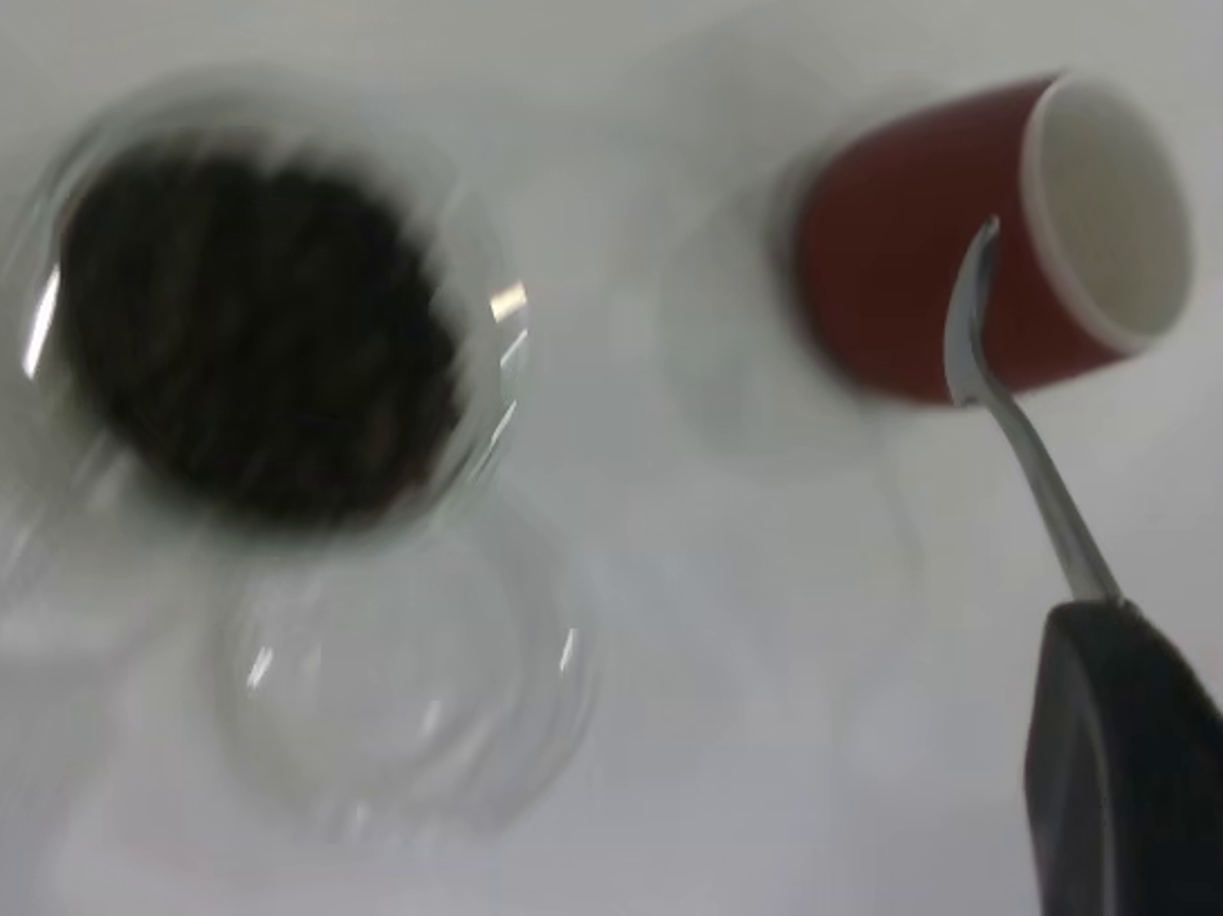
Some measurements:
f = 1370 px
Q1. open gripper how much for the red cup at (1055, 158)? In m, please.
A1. 0.113

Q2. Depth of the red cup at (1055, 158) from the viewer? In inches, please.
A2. 14.9

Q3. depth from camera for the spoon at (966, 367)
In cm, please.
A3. 38.3

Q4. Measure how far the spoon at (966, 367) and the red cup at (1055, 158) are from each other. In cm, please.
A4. 6.2

